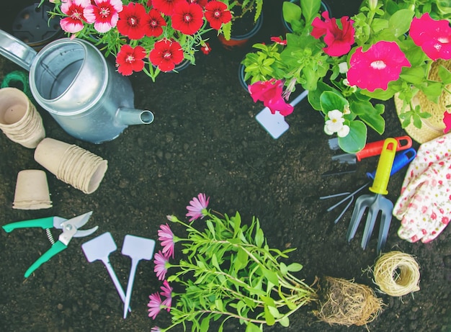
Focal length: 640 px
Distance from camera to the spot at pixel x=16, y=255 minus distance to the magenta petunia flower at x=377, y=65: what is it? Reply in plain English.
The spot at pixel x=16, y=255 sits 27.5 centimeters further back.
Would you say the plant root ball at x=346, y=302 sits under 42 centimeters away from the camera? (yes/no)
no
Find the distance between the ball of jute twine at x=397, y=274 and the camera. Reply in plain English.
Its depth is about 109.6 centimeters.
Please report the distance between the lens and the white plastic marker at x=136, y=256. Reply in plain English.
That's 105.3 centimeters.
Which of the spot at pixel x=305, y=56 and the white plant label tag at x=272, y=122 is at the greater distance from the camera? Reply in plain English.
The white plant label tag at x=272, y=122 is further.
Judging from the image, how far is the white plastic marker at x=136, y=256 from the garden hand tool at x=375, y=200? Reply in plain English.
Close to 40.4 centimeters.
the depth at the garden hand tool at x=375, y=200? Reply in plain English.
105.4 centimeters from the camera.
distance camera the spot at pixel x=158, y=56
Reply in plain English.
I'd estimate 85.9 centimeters.
